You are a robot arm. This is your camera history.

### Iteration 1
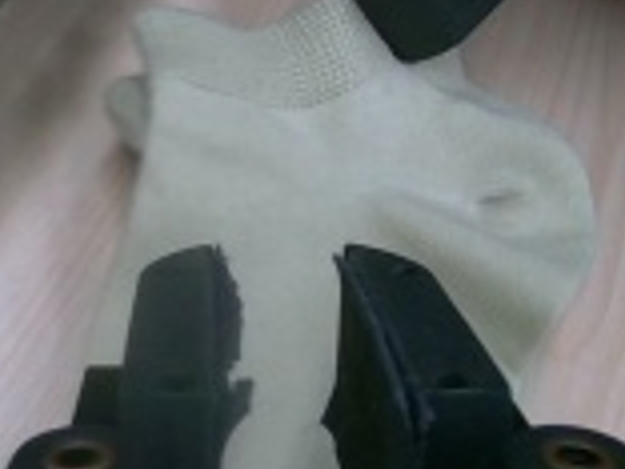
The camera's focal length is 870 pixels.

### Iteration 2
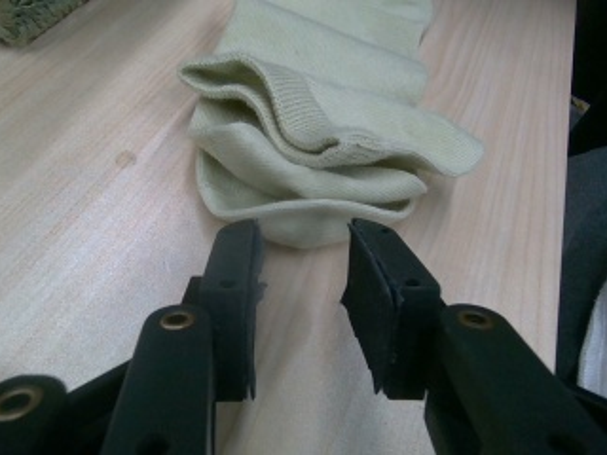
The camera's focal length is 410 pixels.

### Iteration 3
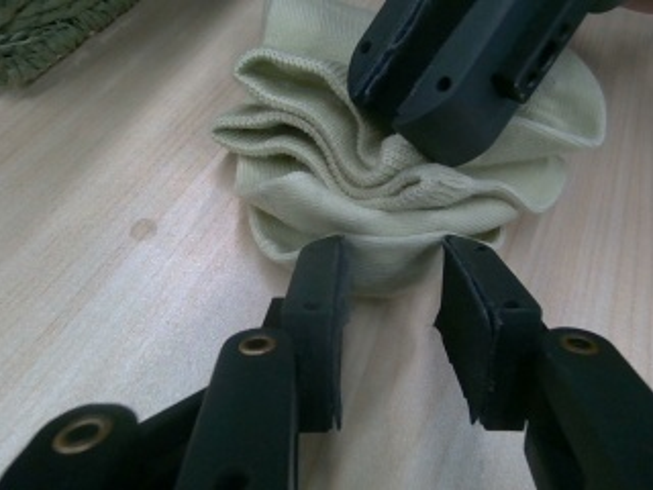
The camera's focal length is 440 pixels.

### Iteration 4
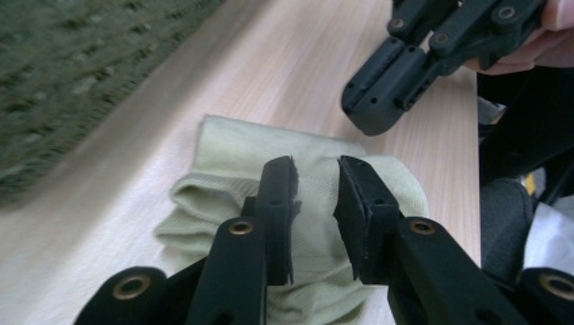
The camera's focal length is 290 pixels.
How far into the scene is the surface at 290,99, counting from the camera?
Approximately 17 centimeters
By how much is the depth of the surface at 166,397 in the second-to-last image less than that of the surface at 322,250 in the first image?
5 centimeters
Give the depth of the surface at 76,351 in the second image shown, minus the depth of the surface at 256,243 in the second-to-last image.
-2 centimeters
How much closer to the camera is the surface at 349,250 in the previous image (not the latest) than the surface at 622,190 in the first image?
11 centimeters
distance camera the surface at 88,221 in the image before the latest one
Approximately 11 centimeters
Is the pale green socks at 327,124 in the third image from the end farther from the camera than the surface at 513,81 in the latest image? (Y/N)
N
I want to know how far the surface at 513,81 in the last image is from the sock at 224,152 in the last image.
Approximately 35 centimeters
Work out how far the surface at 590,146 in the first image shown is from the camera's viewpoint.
Approximately 21 centimeters
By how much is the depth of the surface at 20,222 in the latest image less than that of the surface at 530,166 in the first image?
7 centimeters
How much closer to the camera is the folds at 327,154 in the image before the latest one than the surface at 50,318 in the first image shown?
4 centimeters
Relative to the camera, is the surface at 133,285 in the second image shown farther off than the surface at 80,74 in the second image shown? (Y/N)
N
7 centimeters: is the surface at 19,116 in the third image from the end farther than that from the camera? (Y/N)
Y
